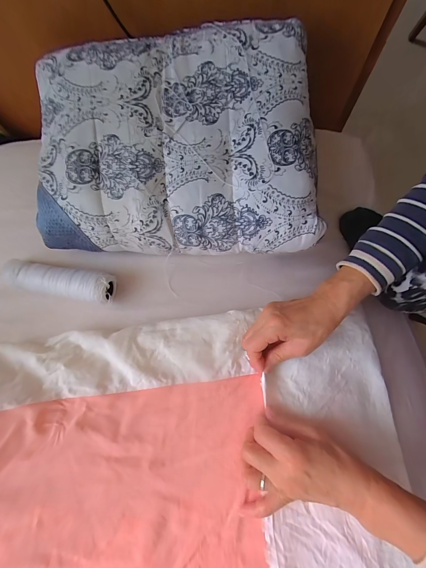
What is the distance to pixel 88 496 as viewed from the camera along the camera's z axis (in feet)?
0.914

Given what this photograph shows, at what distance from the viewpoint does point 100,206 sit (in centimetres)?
29.9

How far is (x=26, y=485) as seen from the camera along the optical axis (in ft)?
0.918

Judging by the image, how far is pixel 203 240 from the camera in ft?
1.009

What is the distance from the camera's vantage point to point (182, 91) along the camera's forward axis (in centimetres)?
30.0

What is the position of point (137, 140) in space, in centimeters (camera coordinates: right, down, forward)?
(-8.5, -16.2, 29.4)

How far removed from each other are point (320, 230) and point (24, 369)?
0.392 meters

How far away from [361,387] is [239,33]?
0.434 meters

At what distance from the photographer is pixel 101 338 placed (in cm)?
31.9

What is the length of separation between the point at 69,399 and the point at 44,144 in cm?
30.8

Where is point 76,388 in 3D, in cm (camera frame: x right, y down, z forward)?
(-16.2, 12.4, 30.9)

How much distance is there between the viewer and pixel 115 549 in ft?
0.890

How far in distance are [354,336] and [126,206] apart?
0.321m

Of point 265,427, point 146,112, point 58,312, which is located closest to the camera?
point 265,427

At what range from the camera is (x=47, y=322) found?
35.6 centimetres

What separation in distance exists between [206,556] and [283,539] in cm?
8.2

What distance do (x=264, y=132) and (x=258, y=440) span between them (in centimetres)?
32.8

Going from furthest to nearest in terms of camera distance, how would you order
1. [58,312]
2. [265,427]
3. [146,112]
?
[58,312], [146,112], [265,427]

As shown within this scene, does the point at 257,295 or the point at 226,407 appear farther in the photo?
the point at 257,295

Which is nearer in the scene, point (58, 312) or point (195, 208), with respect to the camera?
point (195, 208)

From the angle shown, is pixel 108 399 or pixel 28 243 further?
pixel 28 243

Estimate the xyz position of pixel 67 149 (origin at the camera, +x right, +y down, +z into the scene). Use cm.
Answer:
(-16.7, -15.4, 29.8)

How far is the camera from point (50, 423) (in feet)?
0.989
